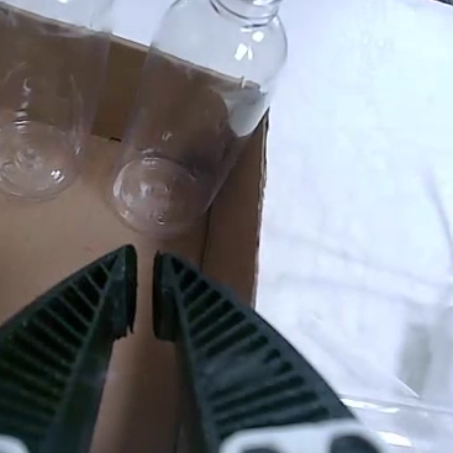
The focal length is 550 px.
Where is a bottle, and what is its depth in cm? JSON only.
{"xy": [215, 61], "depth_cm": 16.3}
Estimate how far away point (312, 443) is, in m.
0.077
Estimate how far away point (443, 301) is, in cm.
26.5
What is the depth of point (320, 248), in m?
0.264
